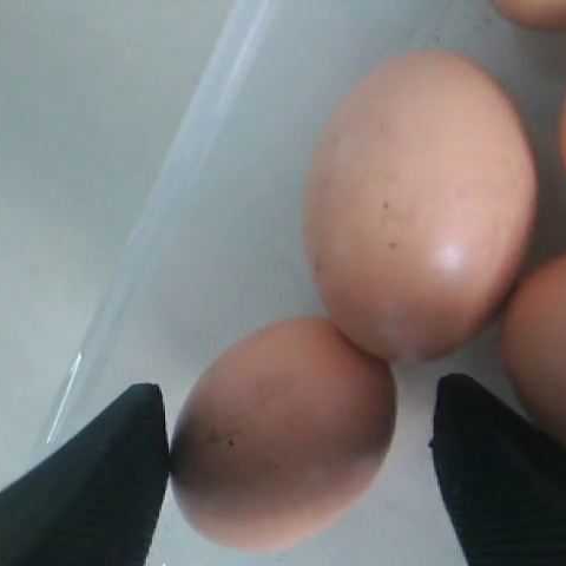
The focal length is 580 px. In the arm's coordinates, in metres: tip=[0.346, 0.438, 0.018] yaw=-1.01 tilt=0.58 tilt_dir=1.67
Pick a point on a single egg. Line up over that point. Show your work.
Single egg: pixel (281, 436)
Spot straight below the gripper: (299, 423)
Offset right in the picture ≈ 0.005 m, after correcting for the viewing angle (in raw pixels, the point is left of the landing spot)
Offset up in the picture ≈ 0.005 m, after correcting for the viewing angle (in raw pixels, the point is below the landing spot)
Picture right, in the arm's axes = (cos(yaw), sin(yaw)) = (cos(-1.01), sin(-1.01)) = (0.532, -0.847)
Picture up, in the arm's axes = (-sin(yaw), cos(yaw)) = (0.847, 0.532)
Move = offset right × picture right + offset up × picture up = 0.005 × (0.532, -0.847) + 0.005 × (0.847, 0.532) = (0.007, -0.002) m
Goal = tip + move = (0.346, 0.438) + (0.007, -0.002) = (0.353, 0.436) m
Length of the move = √(0.007² + (-0.002)²) = 0.007 m
Lined up to begin with (within 0.02 m)? 0.007 < 0.02, so yes
